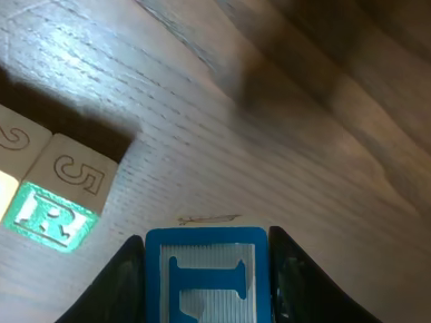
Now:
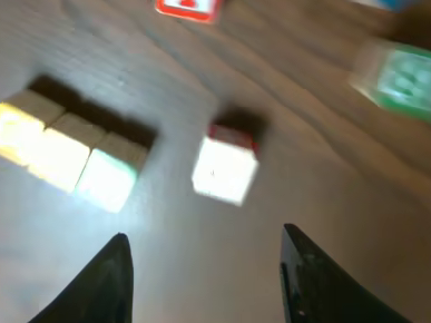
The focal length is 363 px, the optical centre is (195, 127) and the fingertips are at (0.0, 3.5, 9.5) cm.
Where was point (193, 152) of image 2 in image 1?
[186, 169]
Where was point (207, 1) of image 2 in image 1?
out of view
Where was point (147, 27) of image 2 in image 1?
out of view
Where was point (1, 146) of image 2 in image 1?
out of view
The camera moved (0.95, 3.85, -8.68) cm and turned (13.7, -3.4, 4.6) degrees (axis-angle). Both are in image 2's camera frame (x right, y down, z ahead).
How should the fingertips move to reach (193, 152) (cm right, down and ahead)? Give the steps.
Match in image 1: (186, 169)
Lens distortion: small
Corrected for the turn = (186, 169) rotated by (-13.7, 3.4, -4.6) degrees = (215, 261)
Parallax in y = 261 - 152 = 109 px
Pixels from centre = 261 - 127 = 134 px
Depth = (focal length * move down - pixels from centre * move ahead) / parallax = (363 * 3.85 - 134 * (-8.68)) / 109 = (1397.55 - (-1163.12)) / 109 = 2560.67 / 109 = 23.5 cm
Right of the camera = (x - centre x) * depth / focal length = (193 - 195) * 23.5 / 363 = -0.1 cm
Down from the camera = (y - centre y) * depth / focal length = (152 - 127) * 23.5 / 363 = 1.6 cm
Offset = (right, down, depth) - fingertips = (-0.1, 1.6, 23.5) - (0.0, 3.5, 9.5) = (-0.1, -1.9, 14.0) cm
Is that point where the fingertips would close? no
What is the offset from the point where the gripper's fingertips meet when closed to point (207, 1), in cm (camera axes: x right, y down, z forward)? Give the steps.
Match in image 1: out of view, so can't triangulate
Estimated depth ~ 17.2 cm
Right of the camera = (x - centre x) * depth / focal length = (207 - 195) * 17.2 / 363 = 0.6 cm
Down from the camera = (y - centre y) * depth / focal length = (1 - 127) * 17.2 / 363 = -6.0 cm
Offset = (right, down, depth) - fingertips = (0.6, -6.0, 17.2) - (0.0, 3.5, 9.5) = (0.6, -9.5, 7.7) cm
Is that point where the fingertips would close? no
